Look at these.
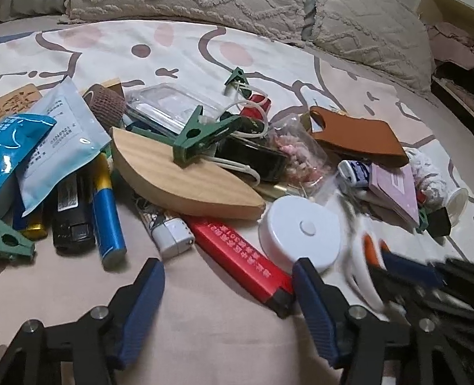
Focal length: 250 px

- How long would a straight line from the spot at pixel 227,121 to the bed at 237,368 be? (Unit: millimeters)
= 133
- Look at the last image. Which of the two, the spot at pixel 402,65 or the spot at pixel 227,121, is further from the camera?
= spot at pixel 402,65
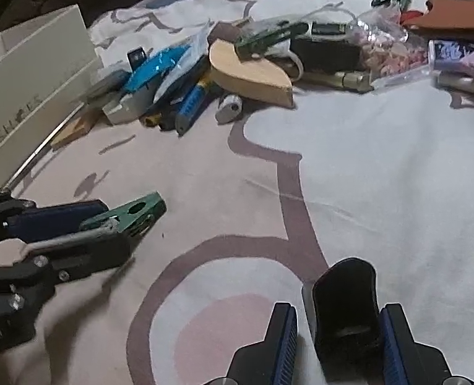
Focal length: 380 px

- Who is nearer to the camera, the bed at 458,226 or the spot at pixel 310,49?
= bed at 458,226
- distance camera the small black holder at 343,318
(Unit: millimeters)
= 99
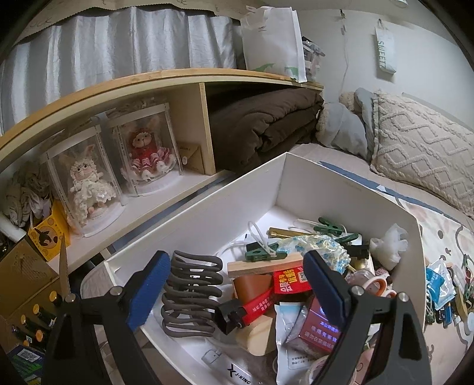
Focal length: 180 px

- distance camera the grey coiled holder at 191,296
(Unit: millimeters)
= 154
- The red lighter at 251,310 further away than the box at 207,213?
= No
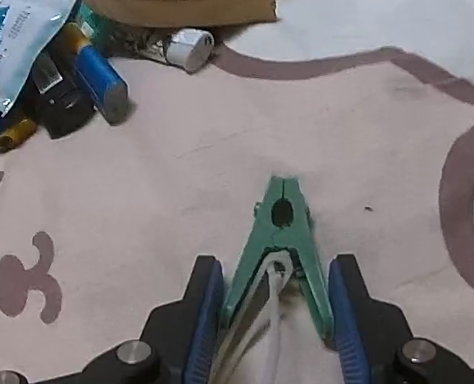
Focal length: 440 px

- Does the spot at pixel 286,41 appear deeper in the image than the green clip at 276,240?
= Yes
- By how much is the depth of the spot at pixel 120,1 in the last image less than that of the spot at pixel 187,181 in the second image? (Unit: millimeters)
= 37
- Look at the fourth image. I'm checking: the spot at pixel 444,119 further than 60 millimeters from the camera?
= Yes
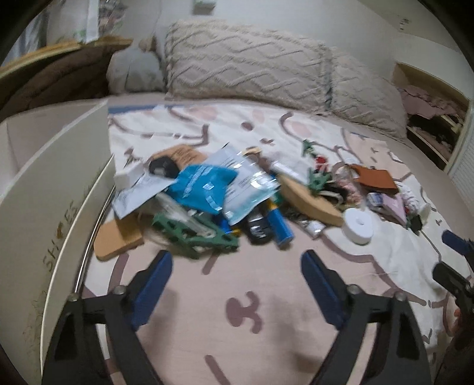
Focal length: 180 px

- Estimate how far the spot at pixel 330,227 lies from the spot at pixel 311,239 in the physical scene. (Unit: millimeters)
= 35
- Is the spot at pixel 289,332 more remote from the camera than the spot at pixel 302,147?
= No
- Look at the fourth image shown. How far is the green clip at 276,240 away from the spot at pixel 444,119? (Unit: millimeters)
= 77
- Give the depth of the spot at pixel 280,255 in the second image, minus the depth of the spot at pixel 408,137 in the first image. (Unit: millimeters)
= -191
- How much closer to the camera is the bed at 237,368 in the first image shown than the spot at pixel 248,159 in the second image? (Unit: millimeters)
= 110
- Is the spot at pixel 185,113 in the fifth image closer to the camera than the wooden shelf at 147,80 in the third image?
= No
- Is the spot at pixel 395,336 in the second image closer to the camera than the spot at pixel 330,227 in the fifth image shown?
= Yes
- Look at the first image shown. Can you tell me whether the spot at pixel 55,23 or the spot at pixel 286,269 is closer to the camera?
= spot at pixel 286,269
